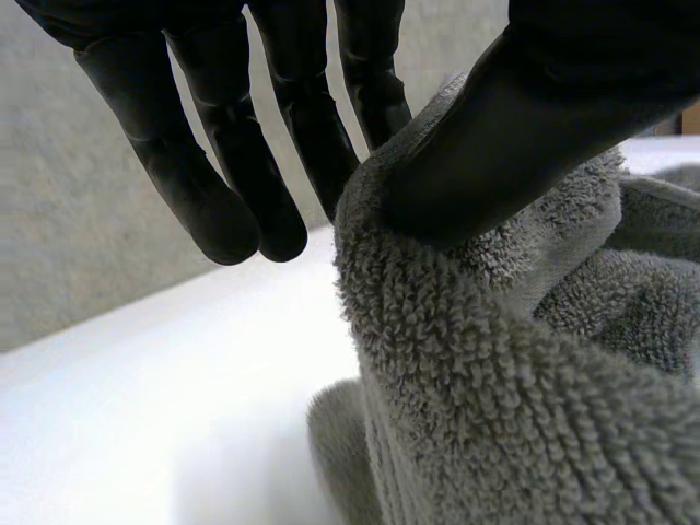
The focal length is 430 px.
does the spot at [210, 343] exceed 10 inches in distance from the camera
Yes.
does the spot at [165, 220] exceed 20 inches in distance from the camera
Yes.
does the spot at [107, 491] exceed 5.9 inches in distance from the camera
Yes.
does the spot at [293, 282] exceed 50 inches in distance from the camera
No.
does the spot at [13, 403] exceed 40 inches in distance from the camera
No.
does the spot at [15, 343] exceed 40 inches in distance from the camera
No.
